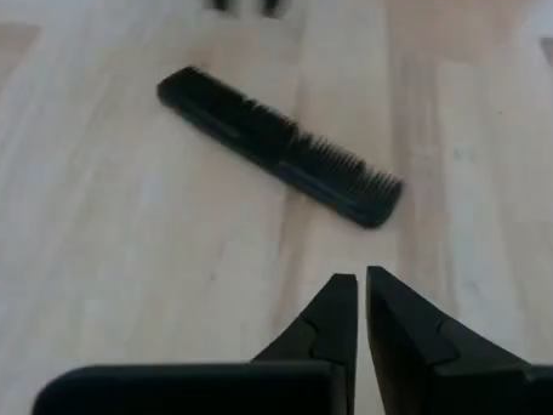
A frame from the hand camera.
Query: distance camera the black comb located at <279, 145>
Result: 17.5 cm
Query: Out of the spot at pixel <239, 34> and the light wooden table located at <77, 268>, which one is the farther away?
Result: the spot at pixel <239, 34>
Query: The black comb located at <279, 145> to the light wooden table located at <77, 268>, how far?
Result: 9.3 cm
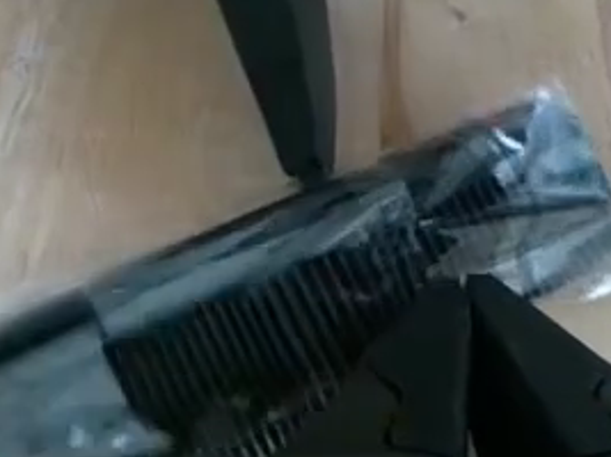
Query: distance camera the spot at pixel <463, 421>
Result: 6.7 cm
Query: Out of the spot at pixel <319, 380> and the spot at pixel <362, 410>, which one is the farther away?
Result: the spot at pixel <319, 380>
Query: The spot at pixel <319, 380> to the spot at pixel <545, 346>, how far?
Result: 4.8 cm
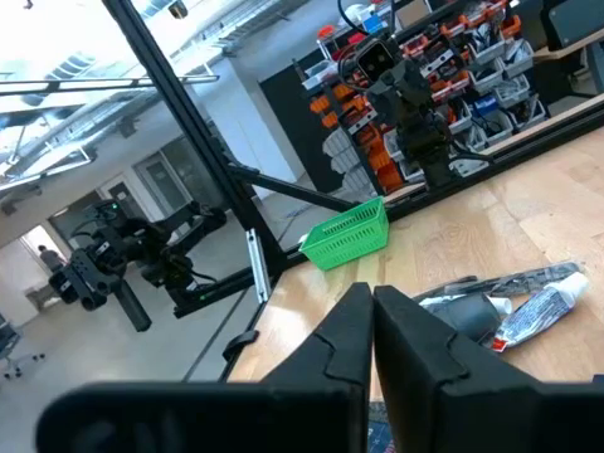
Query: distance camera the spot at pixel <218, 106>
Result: 448.5 cm
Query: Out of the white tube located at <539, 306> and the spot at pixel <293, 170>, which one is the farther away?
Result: the spot at pixel <293, 170>
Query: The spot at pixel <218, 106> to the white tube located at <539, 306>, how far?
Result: 450.4 cm
